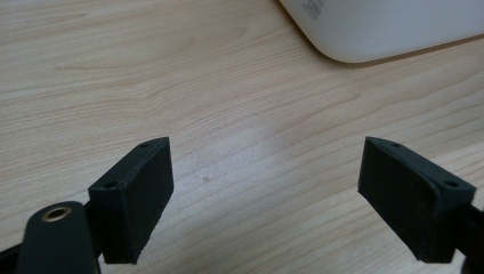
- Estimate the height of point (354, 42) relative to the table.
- Approx. 2.7 cm.
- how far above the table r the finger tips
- Approx. 3.0 cm.
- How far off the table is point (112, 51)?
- Approx. 0.0 cm.
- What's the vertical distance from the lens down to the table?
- Approx. 13.1 cm.
